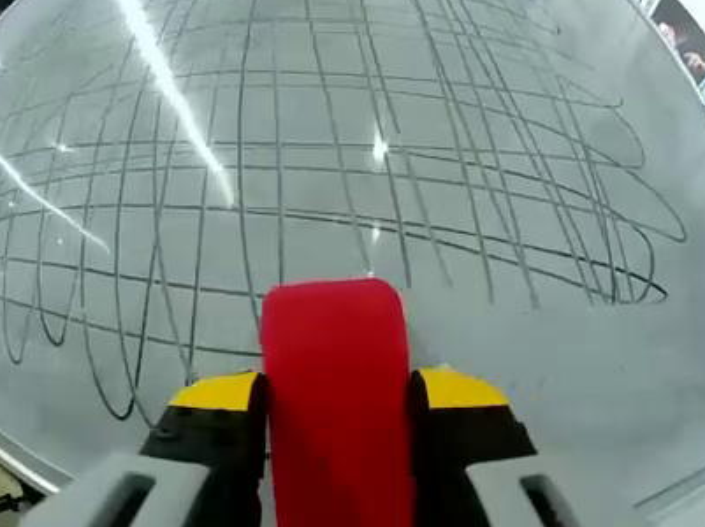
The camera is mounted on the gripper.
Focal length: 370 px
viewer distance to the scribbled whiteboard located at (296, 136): 17.7 centimeters
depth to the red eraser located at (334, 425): 10.2 centimeters
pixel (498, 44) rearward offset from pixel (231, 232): 4.8 centimeters
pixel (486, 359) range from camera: 14.2 centimeters
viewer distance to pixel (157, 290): 14.9 centimeters
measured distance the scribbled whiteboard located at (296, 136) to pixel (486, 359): 13.8 centimeters
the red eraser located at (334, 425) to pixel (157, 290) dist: 10.1 centimeters
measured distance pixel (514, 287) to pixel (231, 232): 12.8 centimeters
